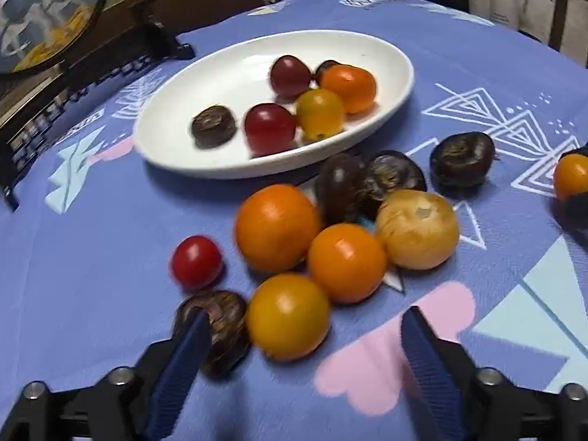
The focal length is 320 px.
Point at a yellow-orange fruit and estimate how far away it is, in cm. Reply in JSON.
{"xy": [287, 314], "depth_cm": 12.6}
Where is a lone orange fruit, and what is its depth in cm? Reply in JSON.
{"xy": [578, 176], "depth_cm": 13.5}
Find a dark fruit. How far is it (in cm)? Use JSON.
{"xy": [225, 336], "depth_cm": 13.5}
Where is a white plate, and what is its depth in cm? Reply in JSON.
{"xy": [225, 78], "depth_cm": 33.4}
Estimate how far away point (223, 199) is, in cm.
22.2
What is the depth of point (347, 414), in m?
0.123
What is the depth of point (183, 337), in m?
0.093
